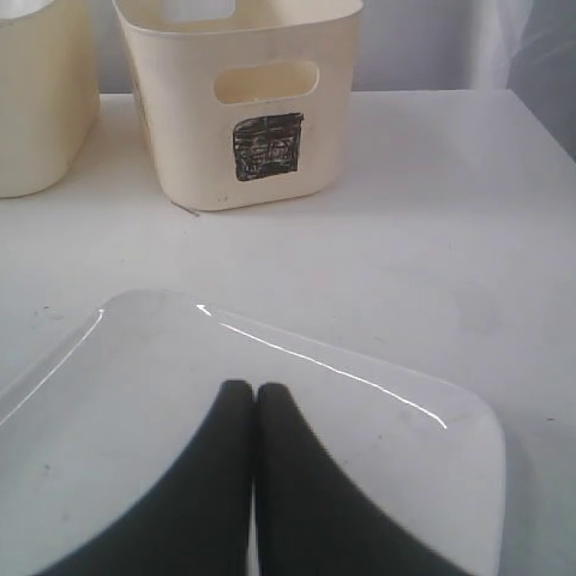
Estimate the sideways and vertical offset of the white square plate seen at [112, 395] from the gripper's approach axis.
Left by 0.082 metres / down by 0.120 metres

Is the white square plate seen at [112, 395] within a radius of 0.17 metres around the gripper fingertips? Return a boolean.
False

